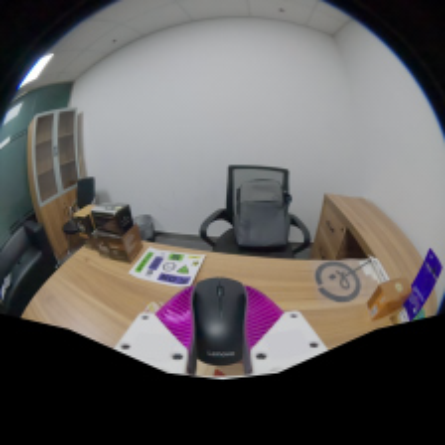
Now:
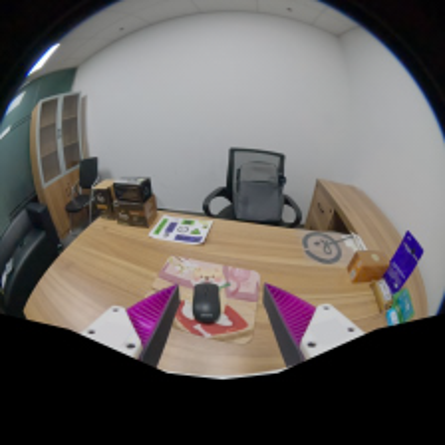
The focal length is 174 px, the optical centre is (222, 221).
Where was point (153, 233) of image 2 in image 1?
[135, 270]
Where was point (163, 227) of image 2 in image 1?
[147, 263]
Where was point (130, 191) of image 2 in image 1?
[109, 221]
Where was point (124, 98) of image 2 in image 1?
[118, 115]
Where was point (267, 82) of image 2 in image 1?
[265, 92]
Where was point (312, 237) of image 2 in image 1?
[326, 269]
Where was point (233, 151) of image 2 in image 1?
[232, 169]
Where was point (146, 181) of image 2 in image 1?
[124, 210]
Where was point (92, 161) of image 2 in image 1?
[89, 182]
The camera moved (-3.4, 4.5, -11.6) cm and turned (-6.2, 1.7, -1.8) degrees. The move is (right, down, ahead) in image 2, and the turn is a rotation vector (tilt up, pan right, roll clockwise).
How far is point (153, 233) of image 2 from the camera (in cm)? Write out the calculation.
Same point in image 1: (135, 270)
Lens distortion: too large to triangulate
Depth by eye ≈ 57.4 cm
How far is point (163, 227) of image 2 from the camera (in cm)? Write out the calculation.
Same point in image 1: (147, 263)
Lens distortion: too large to triangulate
Depth by eye ≈ 60.6 cm
